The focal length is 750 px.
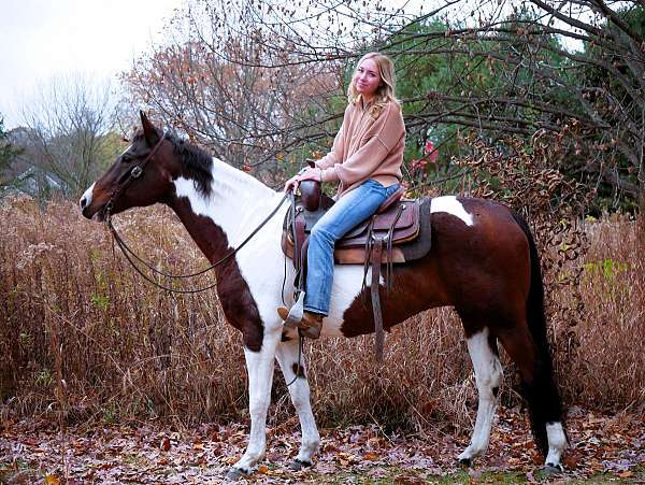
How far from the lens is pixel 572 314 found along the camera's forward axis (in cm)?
623

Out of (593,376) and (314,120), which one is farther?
(314,120)

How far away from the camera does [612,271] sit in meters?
7.35

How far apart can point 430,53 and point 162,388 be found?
4.54 meters

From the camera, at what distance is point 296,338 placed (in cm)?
496

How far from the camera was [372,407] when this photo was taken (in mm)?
6121

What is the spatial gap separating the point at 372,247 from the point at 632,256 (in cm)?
373

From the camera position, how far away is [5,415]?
257 inches

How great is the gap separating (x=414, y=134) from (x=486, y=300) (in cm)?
459

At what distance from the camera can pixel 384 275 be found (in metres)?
4.67

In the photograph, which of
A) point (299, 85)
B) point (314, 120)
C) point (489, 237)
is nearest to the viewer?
point (489, 237)

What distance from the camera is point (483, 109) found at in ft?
29.1

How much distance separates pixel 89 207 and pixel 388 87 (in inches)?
84.6

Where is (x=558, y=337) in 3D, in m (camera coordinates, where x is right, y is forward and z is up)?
(1.97, 6.23, -0.79)

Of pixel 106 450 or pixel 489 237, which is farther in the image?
pixel 106 450

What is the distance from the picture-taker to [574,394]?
6527mm

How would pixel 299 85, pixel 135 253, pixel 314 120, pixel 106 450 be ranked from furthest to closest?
pixel 299 85
pixel 314 120
pixel 135 253
pixel 106 450

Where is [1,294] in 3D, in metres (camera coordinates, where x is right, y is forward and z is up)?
(-2.97, 6.92, -0.48)

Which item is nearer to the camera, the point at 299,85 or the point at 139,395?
the point at 139,395

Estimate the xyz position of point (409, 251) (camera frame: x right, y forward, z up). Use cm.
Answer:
(54, 462, -5)

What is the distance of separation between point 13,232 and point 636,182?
7.45 meters

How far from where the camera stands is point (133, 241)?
306 inches

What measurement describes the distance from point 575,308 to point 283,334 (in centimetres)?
315
